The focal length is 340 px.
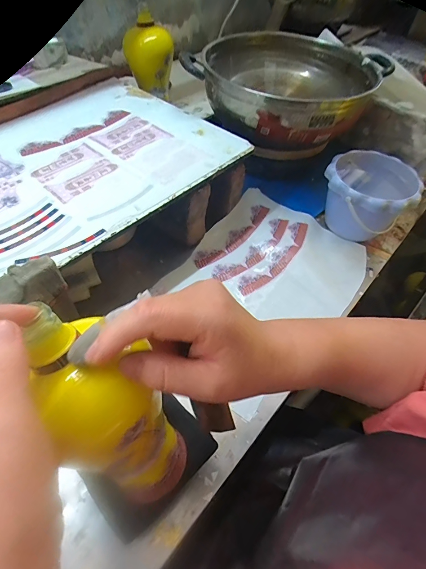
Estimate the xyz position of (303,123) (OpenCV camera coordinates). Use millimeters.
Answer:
(156, -276, 577)

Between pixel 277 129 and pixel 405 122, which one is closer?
pixel 277 129

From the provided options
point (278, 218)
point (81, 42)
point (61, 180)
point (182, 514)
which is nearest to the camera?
point (182, 514)

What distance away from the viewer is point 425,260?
1175 mm

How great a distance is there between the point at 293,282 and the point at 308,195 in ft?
0.940

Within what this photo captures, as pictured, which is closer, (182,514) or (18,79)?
(182,514)

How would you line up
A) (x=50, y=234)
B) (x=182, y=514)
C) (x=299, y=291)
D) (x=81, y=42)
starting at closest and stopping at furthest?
(x=182, y=514)
(x=50, y=234)
(x=299, y=291)
(x=81, y=42)

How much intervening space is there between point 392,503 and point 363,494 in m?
0.021

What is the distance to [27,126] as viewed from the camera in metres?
0.585

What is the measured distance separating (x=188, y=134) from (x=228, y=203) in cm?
13.5

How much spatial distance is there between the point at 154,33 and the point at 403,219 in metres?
0.642

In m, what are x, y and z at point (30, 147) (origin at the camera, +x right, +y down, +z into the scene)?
(-0.296, -0.222, 0.545)

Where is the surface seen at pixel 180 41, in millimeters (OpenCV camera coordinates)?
(-111, -824, 1139)

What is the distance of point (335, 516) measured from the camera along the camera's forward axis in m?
0.217

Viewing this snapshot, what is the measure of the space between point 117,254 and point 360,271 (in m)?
0.424

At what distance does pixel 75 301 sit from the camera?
0.514 meters

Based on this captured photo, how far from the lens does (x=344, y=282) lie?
0.581 m

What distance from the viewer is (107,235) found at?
0.427 metres

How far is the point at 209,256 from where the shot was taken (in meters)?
0.594

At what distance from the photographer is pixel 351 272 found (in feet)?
1.956

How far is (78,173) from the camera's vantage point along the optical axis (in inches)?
19.76

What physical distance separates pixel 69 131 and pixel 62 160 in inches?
3.39
